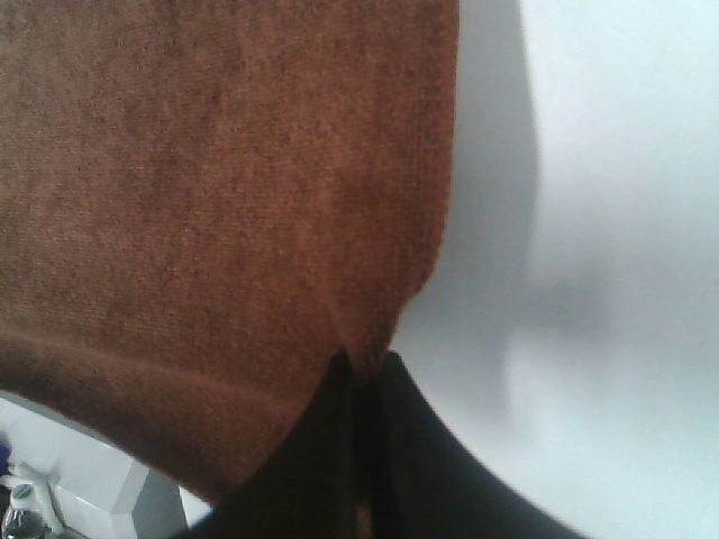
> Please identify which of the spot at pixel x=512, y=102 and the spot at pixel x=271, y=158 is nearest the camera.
spot at pixel x=512, y=102
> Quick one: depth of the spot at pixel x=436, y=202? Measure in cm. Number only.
13.7
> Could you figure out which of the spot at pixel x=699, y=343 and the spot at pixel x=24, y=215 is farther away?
spot at pixel x=24, y=215
